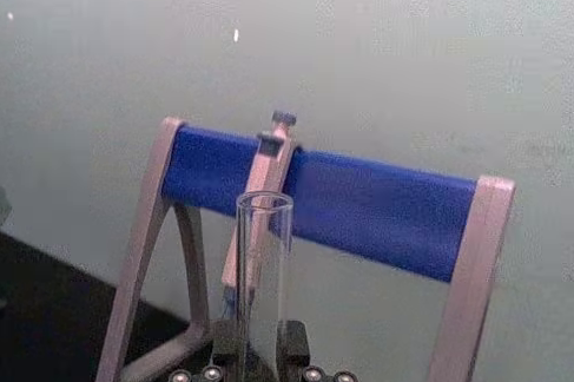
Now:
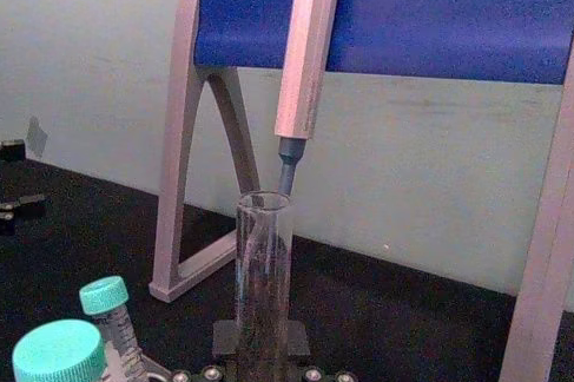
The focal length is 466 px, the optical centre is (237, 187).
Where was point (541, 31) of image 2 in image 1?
[436, 236]
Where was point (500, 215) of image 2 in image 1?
[413, 356]
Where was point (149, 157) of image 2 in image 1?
[108, 249]
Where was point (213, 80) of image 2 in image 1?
[178, 207]
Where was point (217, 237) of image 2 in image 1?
[163, 340]
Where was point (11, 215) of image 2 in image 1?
out of view
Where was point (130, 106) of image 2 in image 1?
[97, 200]
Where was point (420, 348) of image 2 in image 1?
out of view
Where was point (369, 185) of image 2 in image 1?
[305, 311]
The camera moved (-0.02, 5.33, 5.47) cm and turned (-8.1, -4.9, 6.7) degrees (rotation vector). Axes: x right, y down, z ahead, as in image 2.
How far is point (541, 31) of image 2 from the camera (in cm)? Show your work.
Same point in image 1: (436, 236)
Lens distortion: small
Corrected for the turn = (436, 236) rotated by (8.1, 4.9, -6.7) degrees = (485, 144)
Shift in y = 144 - 31 = 113 px
Pixels from centre = 144 - 187 = -43 px
Depth = (focal length × move down - pixels from centre × move ahead) / shift = (466 × 5.33 - (-43) × 5.47) / 113 = (2483.78 - (-235.21)) / 113 = 2718.99 / 113 = 24.1 cm
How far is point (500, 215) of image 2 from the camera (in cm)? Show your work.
Same point in image 1: (413, 356)
Lens distortion: small
Corrected for the turn = (413, 356) rotated by (8.1, 4.9, -6.7) degrees = (467, 266)
Shift in y = 266 - 215 = 51 px
Pixels from centre = 266 - 187 = 79 px
Depth = (focal length × move down - pixels from centre × move ahead) / shift = (466 × 5.33 - 79 × 5.47) / 51 = (2483.78 - 432.13) / 51 = 2051.65 / 51 = 40.2 cm
